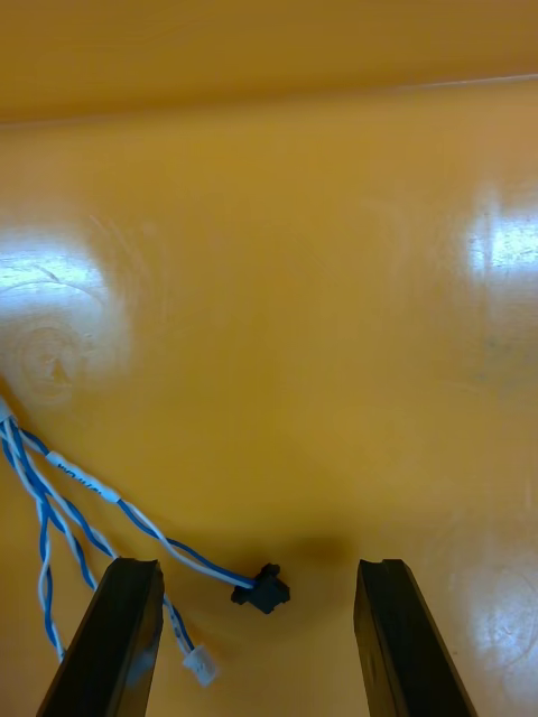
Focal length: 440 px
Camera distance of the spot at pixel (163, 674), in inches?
4.7 in
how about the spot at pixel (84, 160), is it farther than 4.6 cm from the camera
Yes
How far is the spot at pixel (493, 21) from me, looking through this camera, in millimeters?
88 mm
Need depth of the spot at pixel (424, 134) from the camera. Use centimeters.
10.1 cm
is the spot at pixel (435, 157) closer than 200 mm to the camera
Yes
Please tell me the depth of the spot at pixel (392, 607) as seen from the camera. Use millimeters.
85 mm
